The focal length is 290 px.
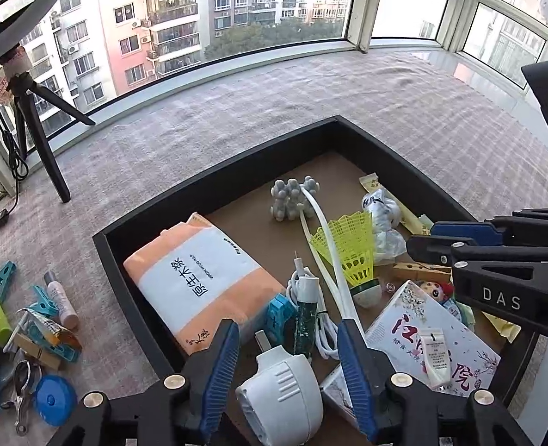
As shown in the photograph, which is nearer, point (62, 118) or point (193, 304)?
point (193, 304)

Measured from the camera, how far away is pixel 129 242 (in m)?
0.247

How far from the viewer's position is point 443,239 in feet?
0.483

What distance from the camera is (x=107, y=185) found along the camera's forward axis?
1.073 ft

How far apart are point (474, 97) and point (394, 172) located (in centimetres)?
60.8

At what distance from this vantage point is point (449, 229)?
0.171 m

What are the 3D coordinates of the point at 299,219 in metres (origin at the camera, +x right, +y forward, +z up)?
(0.026, 0.294, 0.003)

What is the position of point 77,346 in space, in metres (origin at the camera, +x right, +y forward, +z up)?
(-0.183, 0.197, -0.106)

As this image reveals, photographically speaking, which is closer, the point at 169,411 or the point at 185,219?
the point at 169,411

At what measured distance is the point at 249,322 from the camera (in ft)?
0.607

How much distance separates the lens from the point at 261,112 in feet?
1.411

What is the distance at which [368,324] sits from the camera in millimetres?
224

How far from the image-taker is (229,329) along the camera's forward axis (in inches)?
4.22

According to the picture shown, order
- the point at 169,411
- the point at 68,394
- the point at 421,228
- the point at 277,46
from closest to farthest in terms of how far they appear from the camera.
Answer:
the point at 169,411, the point at 68,394, the point at 421,228, the point at 277,46

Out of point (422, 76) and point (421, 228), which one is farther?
point (422, 76)

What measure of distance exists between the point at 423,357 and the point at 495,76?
1.376 meters

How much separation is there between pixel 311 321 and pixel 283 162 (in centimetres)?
19.3

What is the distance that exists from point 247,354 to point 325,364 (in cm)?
6.3

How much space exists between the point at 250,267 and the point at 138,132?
1.067 ft

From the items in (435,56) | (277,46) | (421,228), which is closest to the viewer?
(421,228)

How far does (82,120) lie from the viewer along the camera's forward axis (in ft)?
1.192

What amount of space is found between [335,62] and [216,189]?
0.522 m

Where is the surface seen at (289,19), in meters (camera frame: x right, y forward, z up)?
(0.029, 0.547, 0.485)
